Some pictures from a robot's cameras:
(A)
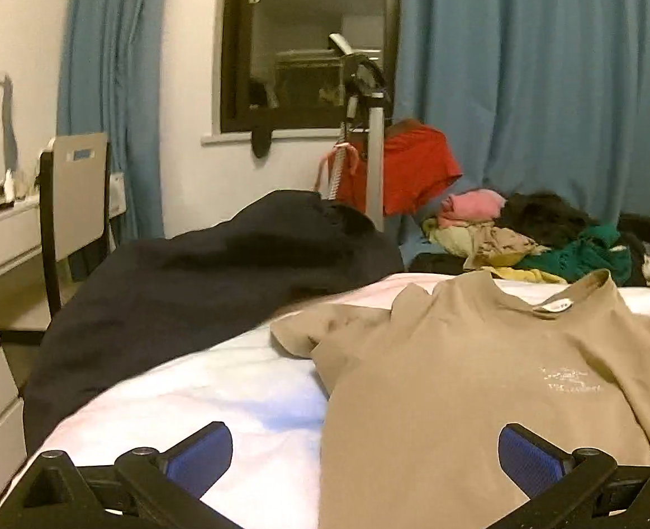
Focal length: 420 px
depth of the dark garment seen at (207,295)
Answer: 0.44 m
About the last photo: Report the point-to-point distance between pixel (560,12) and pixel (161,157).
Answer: 1.73 m
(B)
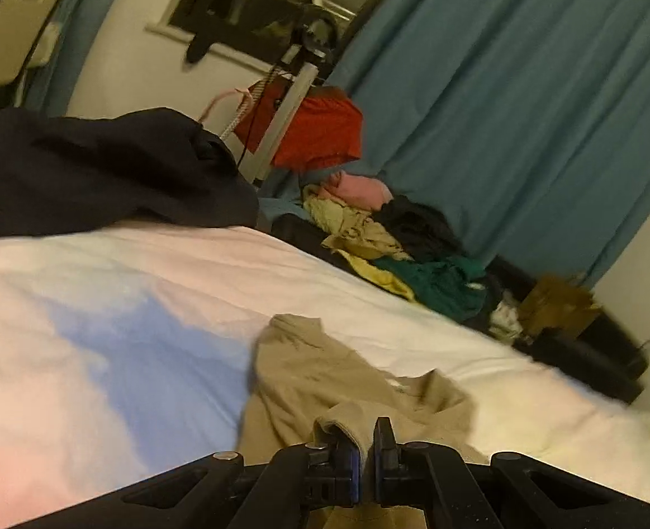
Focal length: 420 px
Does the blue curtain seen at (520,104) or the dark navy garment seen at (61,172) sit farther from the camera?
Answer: the blue curtain
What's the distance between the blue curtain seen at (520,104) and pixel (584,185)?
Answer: 0.52 m
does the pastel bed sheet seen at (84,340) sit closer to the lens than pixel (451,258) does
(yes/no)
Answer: yes
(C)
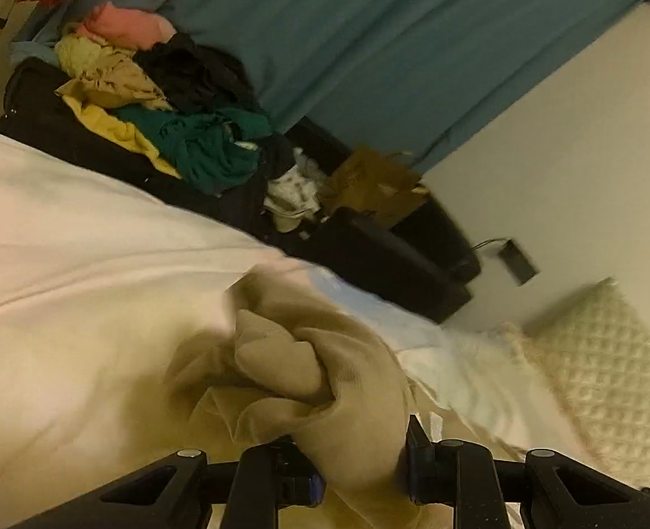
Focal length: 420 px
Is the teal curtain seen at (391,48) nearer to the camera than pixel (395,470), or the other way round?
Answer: pixel (395,470)
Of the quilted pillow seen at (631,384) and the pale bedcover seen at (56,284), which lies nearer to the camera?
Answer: the pale bedcover
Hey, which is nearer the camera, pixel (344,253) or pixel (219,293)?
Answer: pixel (219,293)
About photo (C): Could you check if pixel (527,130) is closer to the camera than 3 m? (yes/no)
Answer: yes
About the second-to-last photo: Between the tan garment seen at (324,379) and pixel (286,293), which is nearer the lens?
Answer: the tan garment seen at (324,379)
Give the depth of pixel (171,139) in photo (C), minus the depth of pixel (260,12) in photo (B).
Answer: -0.60 m
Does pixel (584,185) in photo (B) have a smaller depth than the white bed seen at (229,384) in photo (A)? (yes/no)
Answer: no
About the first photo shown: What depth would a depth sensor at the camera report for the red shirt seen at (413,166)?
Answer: 1.20 m
